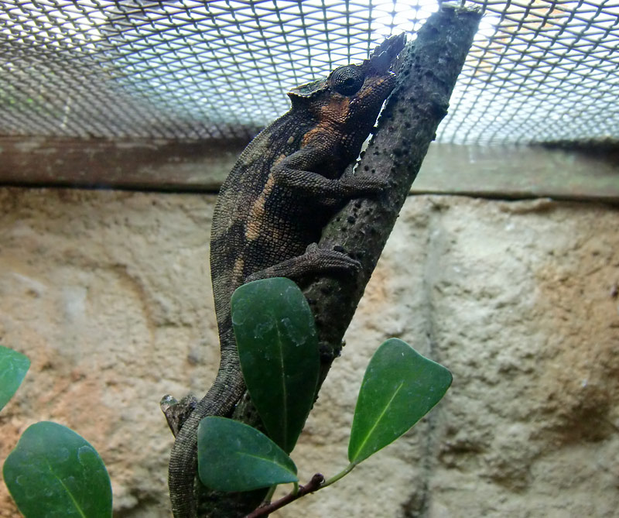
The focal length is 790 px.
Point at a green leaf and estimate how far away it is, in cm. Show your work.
Position in the image: (278, 355)
Opposite edges: (265, 279), (290, 451)
Apparent size = √((290 - 265)² + (451 - 279)²) = 174 px
Actual size ≈ 5.3 cm
Distance = focal length · actual size / apparent size = 790 · 5.3 / 174 = 24.1 cm
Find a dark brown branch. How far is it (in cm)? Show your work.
Position in the image: (378, 211)
Opposite edges: (231, 517), (463, 10)
Apparent size = √((463 - 231)² + (517 - 10)²) = 558 px
Actual size ≈ 21.2 cm
Distance = focal length · actual size / apparent size = 790 · 21.2 / 558 = 30.0 cm
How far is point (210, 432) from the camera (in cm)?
22.9
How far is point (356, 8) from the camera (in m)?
0.362
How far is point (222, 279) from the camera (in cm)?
35.1
